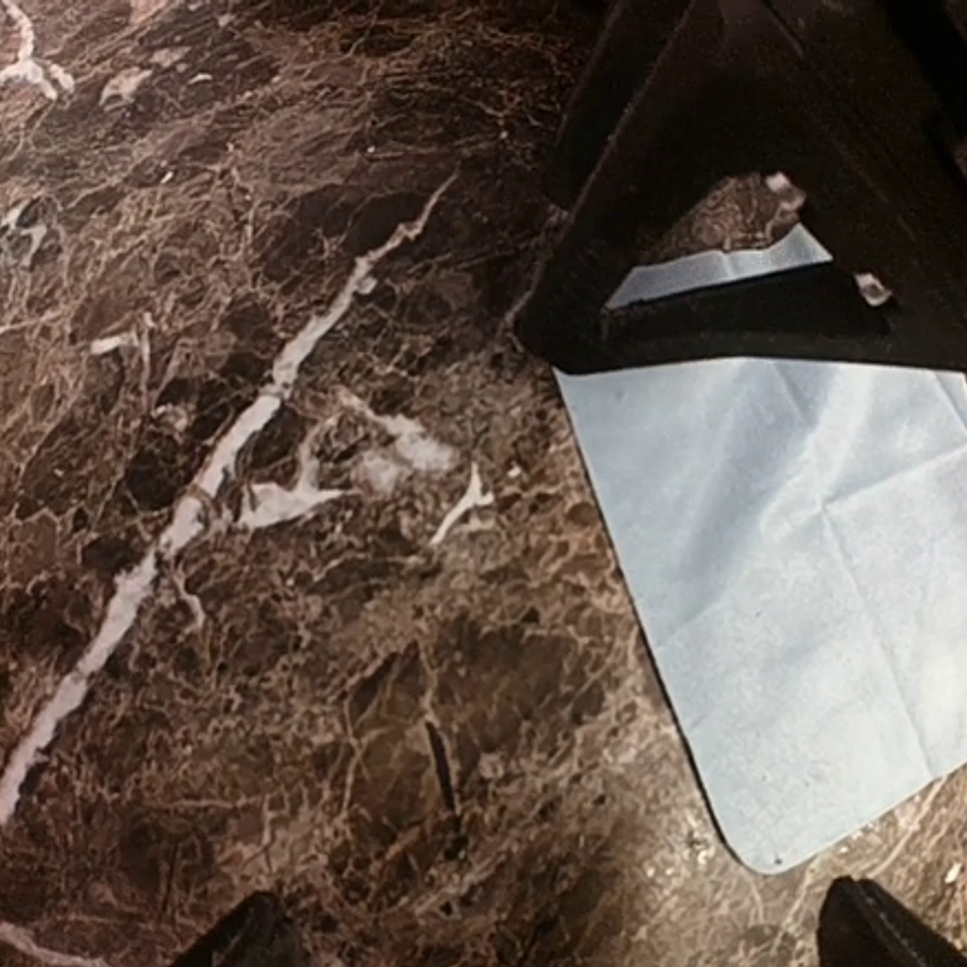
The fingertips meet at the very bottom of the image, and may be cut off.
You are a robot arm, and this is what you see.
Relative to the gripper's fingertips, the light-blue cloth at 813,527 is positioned 55 mm to the right, 24 mm up and 82 mm forward.
